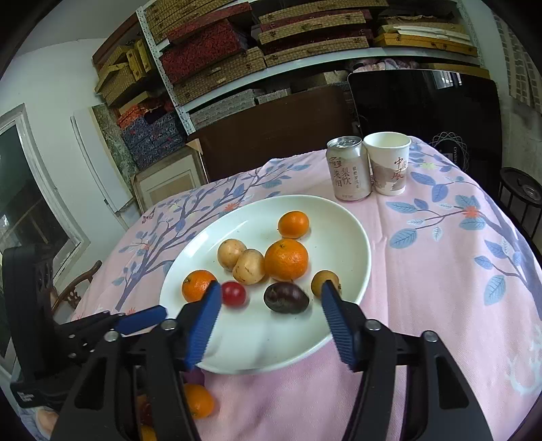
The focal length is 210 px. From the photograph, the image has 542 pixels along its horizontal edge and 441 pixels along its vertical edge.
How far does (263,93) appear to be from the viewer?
3.228 ft

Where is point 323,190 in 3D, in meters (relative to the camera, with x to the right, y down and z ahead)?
(0.090, -0.072, 0.357)

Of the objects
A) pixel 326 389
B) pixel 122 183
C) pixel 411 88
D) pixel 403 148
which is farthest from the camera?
pixel 122 183

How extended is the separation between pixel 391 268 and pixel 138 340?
0.222m

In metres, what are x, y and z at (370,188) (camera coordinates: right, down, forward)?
(0.154, -0.068, 0.298)

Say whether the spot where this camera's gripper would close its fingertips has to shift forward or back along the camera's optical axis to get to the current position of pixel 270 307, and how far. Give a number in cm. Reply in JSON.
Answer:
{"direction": "forward", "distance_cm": 5.9}

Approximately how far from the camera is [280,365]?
0.128 meters

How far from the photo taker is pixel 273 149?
1038mm

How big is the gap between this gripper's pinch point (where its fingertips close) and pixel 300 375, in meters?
0.092

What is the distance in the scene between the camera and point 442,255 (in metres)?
0.167

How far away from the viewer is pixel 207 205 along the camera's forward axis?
18.34 inches

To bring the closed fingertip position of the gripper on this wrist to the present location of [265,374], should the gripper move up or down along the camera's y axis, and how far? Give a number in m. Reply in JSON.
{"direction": "down", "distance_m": 0.093}

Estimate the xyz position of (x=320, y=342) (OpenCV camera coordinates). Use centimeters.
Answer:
(3.5, 8.0, 13.2)

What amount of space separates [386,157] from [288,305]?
226 millimetres

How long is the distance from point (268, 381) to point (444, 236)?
24.3 cm

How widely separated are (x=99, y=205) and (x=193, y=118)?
0.857 meters

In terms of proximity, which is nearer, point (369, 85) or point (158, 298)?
point (158, 298)

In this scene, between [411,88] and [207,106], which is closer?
[411,88]

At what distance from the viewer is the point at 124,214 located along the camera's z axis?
4.092ft

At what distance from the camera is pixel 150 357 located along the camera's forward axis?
55 millimetres

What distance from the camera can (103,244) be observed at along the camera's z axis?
1.052 m

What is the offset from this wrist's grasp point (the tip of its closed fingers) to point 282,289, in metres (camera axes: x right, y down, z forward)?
(0.007, 0.015, 0.051)

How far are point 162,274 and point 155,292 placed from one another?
0.039m

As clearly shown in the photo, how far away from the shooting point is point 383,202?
0.899 ft

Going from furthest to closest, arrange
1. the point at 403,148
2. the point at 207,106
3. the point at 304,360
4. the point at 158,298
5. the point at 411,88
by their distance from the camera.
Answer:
the point at 207,106, the point at 411,88, the point at 158,298, the point at 403,148, the point at 304,360

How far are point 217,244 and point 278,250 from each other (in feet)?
0.461
